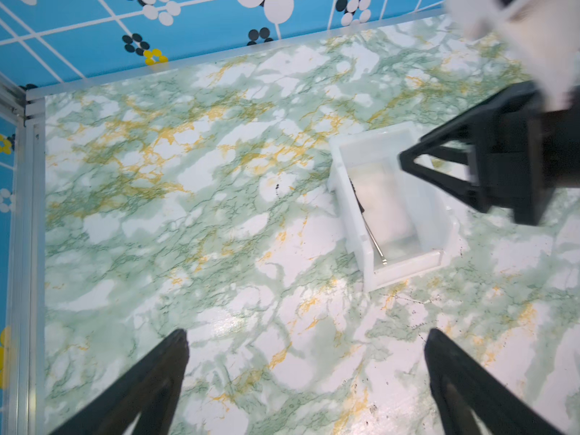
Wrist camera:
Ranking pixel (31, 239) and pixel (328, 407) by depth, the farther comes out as pixel (31, 239).
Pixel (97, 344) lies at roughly 31.9 centimeters from the camera.
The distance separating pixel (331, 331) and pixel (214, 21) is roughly 49.6 centimeters.
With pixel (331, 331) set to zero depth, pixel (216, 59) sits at 10.8 centimeters.
